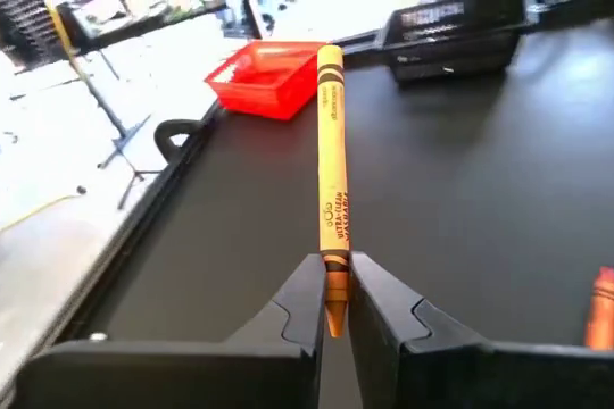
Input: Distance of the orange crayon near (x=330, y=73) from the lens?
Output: ~11.9 cm
